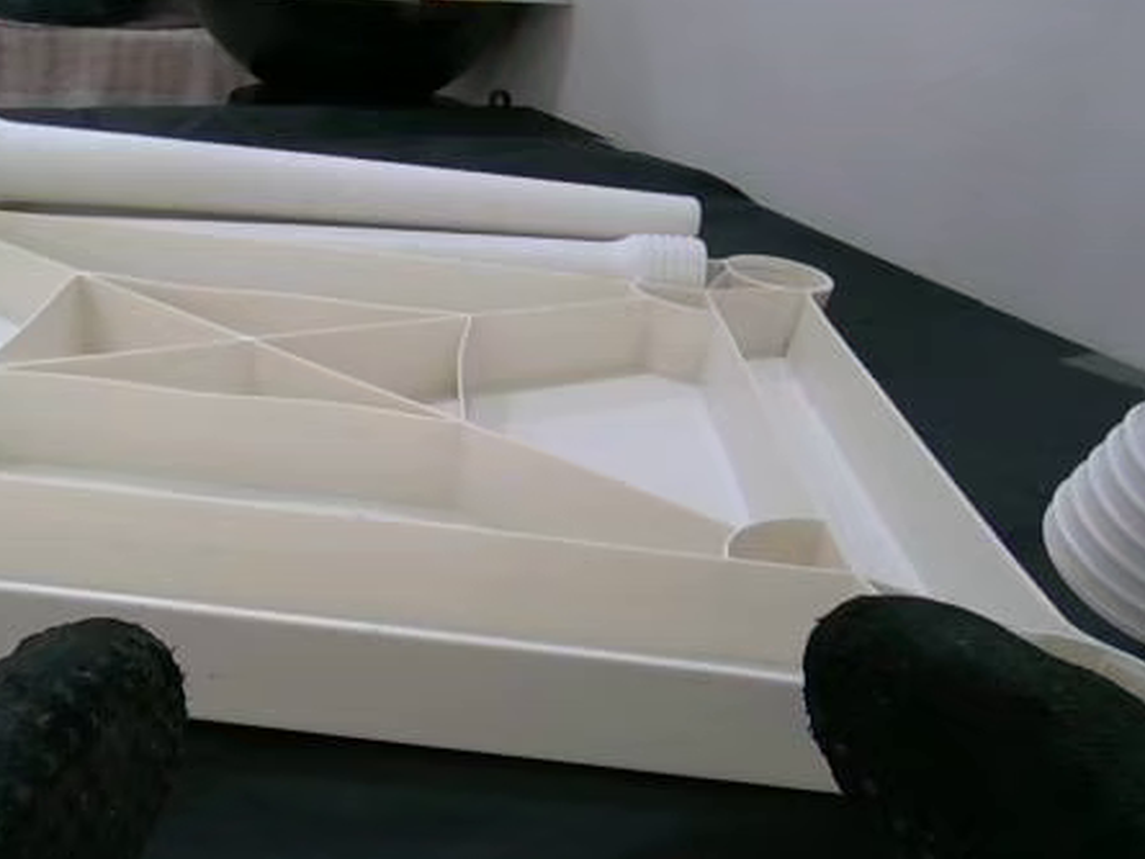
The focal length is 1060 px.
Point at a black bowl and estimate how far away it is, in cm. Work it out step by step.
Position in the image: (312, 37)
Edges: (199, 13), (475, 61)
Size in the image = √((475 − 199)² + (61 − 13)²) = 280 px
True size ≈ 25.8 cm
Depth = focal length × true size ÷ size in the image = 1060 × 25.8 ÷ 280 = 97.7 cm
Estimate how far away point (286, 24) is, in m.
0.914
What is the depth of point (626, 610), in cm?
25.5
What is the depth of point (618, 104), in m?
0.854
